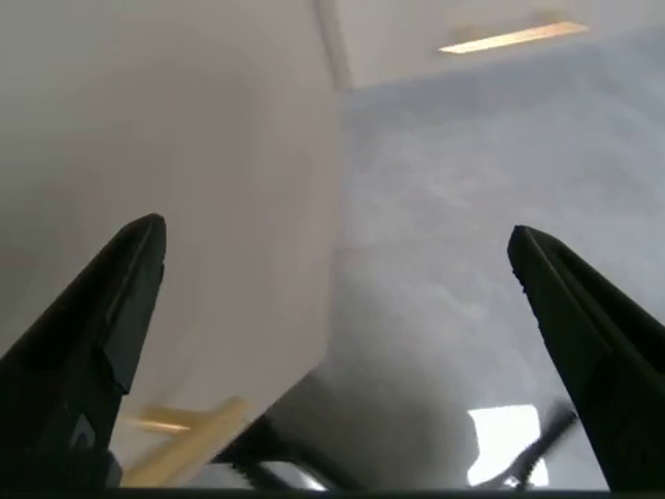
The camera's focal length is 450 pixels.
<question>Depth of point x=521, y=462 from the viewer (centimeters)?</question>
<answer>70.9 cm.</answer>
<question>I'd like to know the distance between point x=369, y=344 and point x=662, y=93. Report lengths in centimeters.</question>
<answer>56.3 cm.</answer>
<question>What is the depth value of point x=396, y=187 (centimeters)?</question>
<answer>72.0 cm.</answer>
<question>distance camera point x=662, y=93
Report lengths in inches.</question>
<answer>26.3 in.</answer>
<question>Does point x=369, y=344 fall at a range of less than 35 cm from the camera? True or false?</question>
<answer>False.</answer>
